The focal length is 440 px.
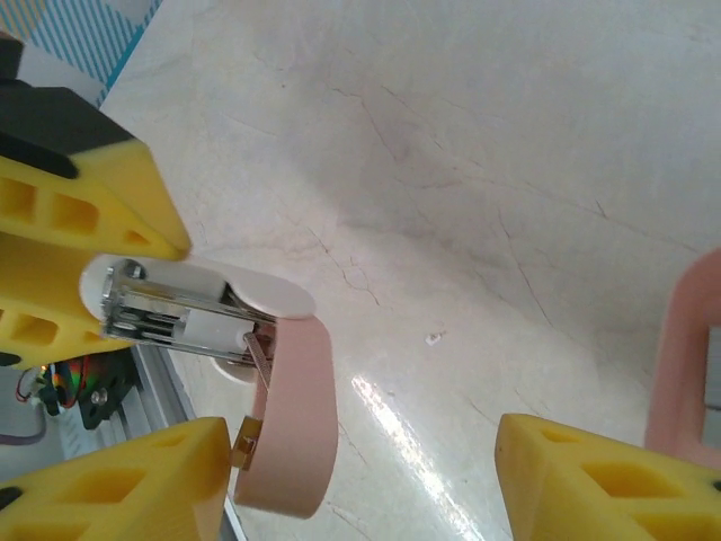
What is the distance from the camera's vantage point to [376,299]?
241 millimetres

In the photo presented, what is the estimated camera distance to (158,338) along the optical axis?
0.406 feet

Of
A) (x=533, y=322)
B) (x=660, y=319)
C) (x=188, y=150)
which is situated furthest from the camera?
(x=188, y=150)

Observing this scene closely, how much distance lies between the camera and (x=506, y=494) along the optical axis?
88 millimetres

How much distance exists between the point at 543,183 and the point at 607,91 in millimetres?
48

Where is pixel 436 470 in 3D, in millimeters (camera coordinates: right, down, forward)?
(37, 91, 201)

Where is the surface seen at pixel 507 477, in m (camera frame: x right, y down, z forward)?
(0.030, 0.041, 0.087)

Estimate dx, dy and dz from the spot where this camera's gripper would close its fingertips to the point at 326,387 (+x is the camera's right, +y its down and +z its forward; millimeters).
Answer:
(-8, -8, 13)

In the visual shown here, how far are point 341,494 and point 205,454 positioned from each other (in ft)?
0.554

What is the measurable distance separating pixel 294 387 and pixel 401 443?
0.130 meters

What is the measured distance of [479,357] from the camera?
0.202 m

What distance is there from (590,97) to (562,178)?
40 mm

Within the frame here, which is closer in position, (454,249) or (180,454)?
(180,454)

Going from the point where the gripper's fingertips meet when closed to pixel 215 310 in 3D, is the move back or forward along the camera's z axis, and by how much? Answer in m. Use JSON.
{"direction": "forward", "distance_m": 0.034}

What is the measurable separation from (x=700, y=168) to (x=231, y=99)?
1.078ft

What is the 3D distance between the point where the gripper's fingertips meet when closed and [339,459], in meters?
0.153

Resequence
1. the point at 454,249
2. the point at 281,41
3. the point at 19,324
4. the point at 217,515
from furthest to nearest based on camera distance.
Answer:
1. the point at 281,41
2. the point at 454,249
3. the point at 19,324
4. the point at 217,515

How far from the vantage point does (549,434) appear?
0.078 m

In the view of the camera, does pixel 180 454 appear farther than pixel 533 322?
No

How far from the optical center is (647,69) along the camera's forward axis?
189 mm

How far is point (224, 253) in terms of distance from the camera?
0.328 m

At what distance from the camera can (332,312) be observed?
25.6cm

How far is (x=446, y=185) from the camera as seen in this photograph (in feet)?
0.763

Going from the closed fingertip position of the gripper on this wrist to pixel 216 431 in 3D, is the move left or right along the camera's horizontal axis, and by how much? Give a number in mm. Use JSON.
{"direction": "left", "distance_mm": 28}

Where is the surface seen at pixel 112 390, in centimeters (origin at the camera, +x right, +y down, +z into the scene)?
(-19.7, 9.6, 35.6)

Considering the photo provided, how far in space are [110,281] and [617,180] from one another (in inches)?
7.64

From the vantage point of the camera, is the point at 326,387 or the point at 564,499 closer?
the point at 564,499
